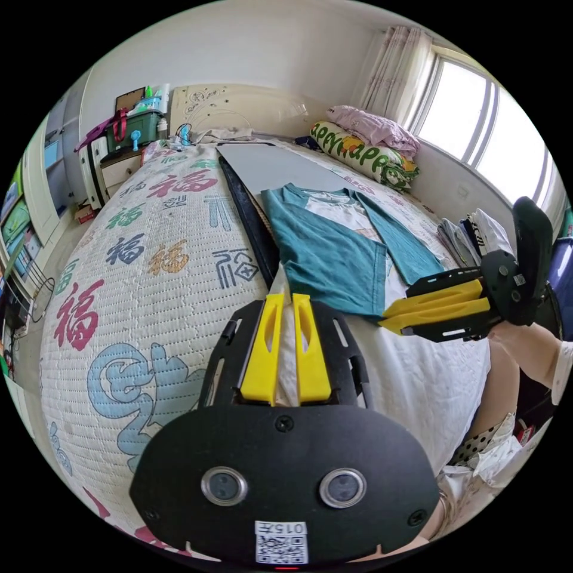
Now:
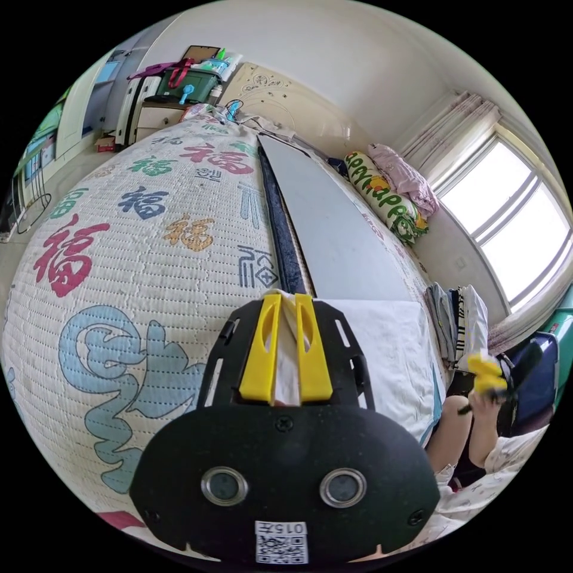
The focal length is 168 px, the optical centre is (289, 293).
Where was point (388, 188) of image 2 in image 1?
[363, 144]
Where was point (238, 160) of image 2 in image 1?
[201, 178]
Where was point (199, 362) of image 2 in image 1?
[197, 368]
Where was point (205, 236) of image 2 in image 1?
[181, 256]
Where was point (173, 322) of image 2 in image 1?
[170, 339]
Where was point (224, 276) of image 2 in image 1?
[205, 284]
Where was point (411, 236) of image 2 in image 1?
[404, 181]
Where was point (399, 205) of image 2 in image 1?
[378, 155]
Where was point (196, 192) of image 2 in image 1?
[167, 222]
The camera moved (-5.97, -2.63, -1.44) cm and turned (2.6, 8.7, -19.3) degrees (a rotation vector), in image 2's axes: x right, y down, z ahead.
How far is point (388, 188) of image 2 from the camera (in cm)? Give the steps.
In image 1: (363, 144)
Lens distortion: too large to triangulate
Depth by eye ≈ 127.7 cm
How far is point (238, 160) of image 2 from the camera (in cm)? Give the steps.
In image 1: (201, 178)
Lens distortion: too large to triangulate
Depth by eye ≈ 49.0 cm
